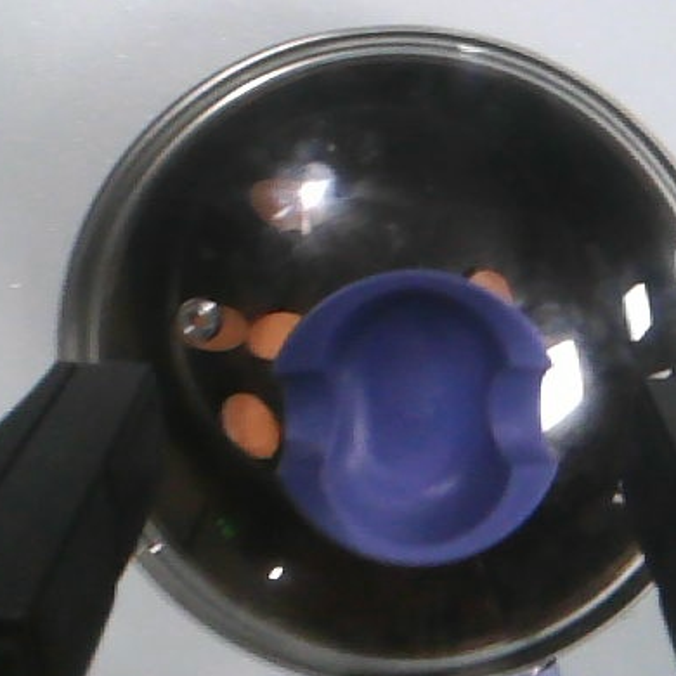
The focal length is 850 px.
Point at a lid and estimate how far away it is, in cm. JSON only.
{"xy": [312, 210], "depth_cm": 30.0}
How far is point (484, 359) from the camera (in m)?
0.17
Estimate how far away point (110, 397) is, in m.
0.10
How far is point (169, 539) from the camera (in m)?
0.22
